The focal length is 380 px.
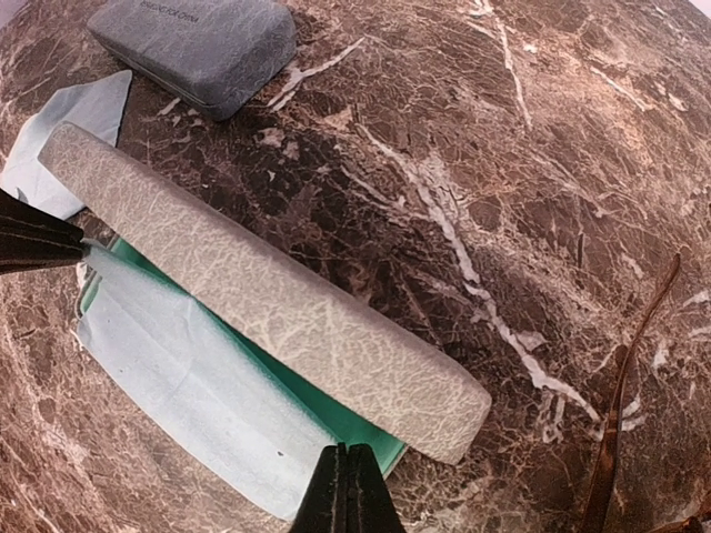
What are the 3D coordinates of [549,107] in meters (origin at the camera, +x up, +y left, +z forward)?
(0.086, -0.110, 0.172)

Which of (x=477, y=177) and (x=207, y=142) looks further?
(x=207, y=142)

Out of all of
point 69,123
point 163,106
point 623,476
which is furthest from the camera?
point 163,106

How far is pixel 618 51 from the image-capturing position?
178 millimetres

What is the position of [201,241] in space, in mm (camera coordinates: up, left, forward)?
(6, 32, 82)

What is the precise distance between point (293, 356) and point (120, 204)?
2.39 inches

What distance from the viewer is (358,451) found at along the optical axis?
0.087m

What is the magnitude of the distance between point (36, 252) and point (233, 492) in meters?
0.128

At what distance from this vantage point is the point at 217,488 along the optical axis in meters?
0.147

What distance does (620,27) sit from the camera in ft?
0.601

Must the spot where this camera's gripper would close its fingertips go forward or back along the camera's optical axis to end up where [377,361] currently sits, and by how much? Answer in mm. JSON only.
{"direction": "back", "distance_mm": 21}

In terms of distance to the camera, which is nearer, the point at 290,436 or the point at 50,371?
the point at 290,436

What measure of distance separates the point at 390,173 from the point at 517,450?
13.6cm

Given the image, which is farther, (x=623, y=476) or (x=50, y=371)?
(x=50, y=371)

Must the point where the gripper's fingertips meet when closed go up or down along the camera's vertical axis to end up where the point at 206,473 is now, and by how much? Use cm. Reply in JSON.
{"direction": "down", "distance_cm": 4.2}

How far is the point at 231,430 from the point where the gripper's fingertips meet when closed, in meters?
0.052

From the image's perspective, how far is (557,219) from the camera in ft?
0.520

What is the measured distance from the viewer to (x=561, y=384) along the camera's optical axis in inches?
5.58

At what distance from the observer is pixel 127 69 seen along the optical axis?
213 millimetres

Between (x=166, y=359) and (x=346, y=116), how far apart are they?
0.140 metres

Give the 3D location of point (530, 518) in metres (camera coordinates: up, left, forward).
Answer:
(-0.110, -0.081, 0.129)

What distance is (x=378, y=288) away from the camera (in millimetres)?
160

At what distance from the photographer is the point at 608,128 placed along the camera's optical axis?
6.55 inches

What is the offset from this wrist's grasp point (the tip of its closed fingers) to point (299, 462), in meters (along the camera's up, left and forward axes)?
(-0.015, 0.016, 0.025)

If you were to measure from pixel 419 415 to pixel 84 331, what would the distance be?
14.7 centimetres

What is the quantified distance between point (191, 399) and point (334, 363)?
8.3 cm

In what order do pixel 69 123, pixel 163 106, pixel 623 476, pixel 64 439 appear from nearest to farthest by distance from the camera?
pixel 69 123 → pixel 623 476 → pixel 64 439 → pixel 163 106
